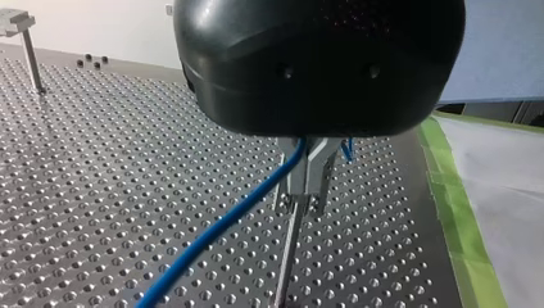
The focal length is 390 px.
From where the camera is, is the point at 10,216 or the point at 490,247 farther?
the point at 490,247

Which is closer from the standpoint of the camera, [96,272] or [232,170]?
[96,272]

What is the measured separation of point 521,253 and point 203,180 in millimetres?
347

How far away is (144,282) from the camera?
31.7cm

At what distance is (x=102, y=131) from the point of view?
0.50 meters

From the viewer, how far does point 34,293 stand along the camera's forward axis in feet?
0.98

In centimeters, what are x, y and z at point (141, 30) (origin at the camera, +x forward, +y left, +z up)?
(111.3, 38.3, 38.7)

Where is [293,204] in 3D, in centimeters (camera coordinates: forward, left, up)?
(23.4, -1.0, -2.3)

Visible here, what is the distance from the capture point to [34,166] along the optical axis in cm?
42.5

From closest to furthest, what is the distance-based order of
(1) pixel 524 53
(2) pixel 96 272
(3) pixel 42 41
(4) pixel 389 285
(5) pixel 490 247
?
1. (2) pixel 96 272
2. (4) pixel 389 285
3. (5) pixel 490 247
4. (1) pixel 524 53
5. (3) pixel 42 41

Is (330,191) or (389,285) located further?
(330,191)

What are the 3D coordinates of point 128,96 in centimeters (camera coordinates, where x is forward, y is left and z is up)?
(58.6, 22.1, 10.4)

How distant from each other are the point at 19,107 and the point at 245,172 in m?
0.33

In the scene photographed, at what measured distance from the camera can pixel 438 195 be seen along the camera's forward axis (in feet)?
1.53

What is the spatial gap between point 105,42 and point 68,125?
74.1cm

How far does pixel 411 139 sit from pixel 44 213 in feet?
1.55

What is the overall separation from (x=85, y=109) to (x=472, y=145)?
0.56 meters

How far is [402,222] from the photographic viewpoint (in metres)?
0.42

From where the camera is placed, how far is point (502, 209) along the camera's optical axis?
465mm

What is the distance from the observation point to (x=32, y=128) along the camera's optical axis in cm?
48.3

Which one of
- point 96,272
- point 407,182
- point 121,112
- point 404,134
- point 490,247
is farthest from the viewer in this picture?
point 404,134

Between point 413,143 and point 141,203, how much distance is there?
0.38 metres

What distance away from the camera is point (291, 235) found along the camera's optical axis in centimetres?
26.4
